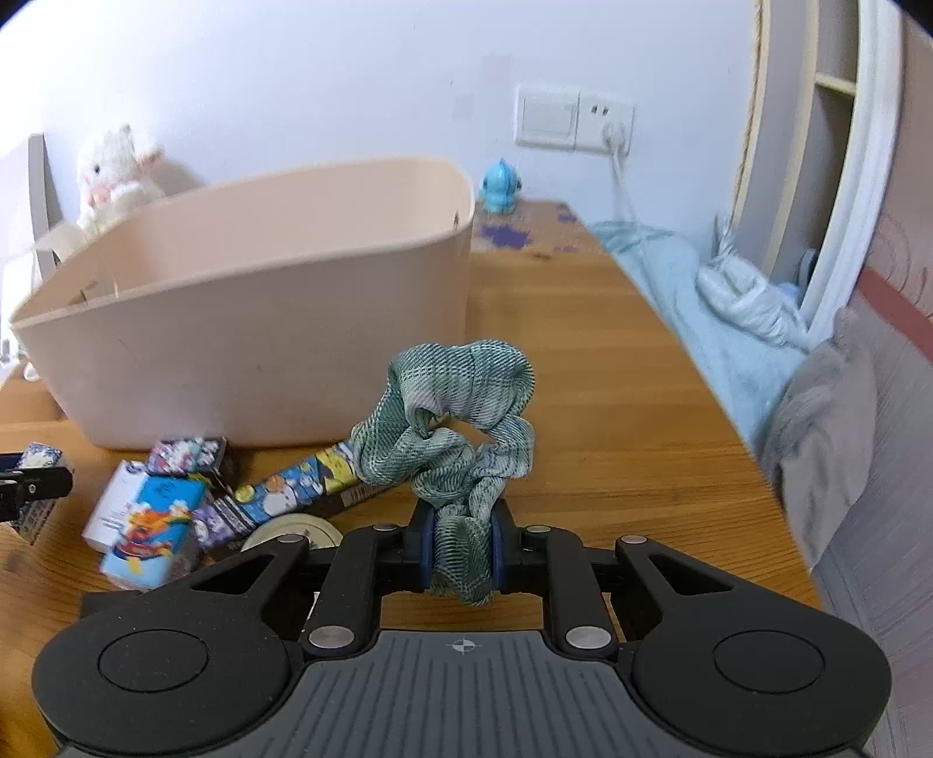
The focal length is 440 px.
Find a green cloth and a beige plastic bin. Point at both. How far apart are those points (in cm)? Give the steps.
Green cloth: pixel (481, 382), depth ≈ 11.3 cm
Beige plastic bin: pixel (254, 316), depth ≈ 15.9 cm
Difference across the image ≈ 9.5 cm
Depth difference = 15.9 - 11.3 = 4.6 cm
Straight-line distance = sqrt(difference across the image^2 + depth difference^2) = sqrt(9.5^2 + 4.6^2) = 10.6 cm
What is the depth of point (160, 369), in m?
0.170
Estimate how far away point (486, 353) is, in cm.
11.2
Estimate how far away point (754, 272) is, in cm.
47.3
